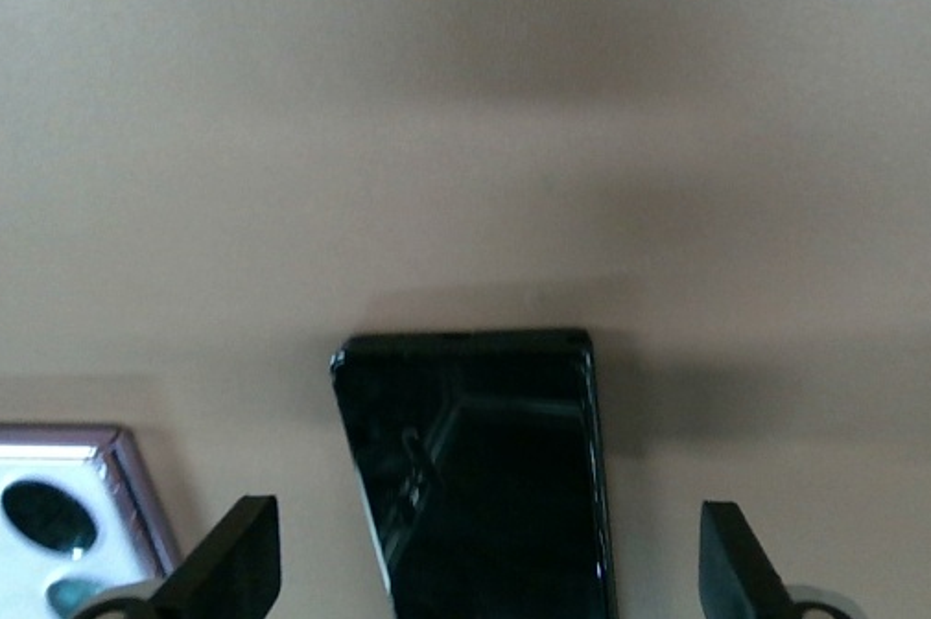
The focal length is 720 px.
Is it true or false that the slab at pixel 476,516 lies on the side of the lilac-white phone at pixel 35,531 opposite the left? true
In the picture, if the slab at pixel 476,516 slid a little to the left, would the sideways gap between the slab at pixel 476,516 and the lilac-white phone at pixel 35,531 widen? no
